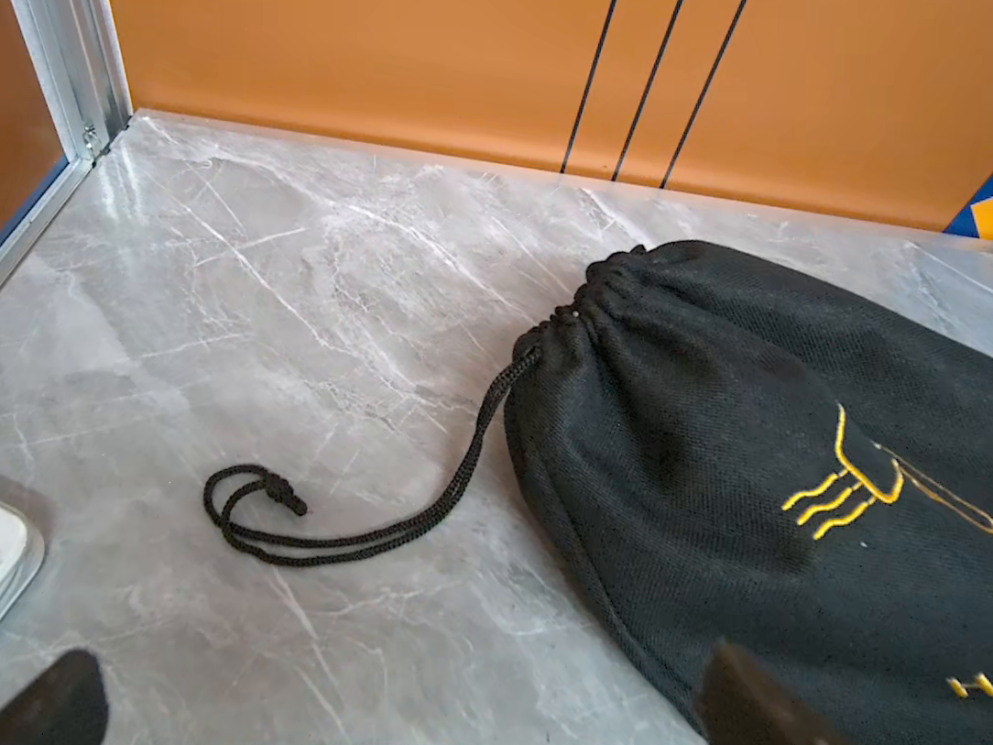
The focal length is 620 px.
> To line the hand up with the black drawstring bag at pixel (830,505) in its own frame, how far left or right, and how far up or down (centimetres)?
Move the gripper 12.1 cm right and 3.3 cm down.
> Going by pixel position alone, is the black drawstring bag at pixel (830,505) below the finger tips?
No.
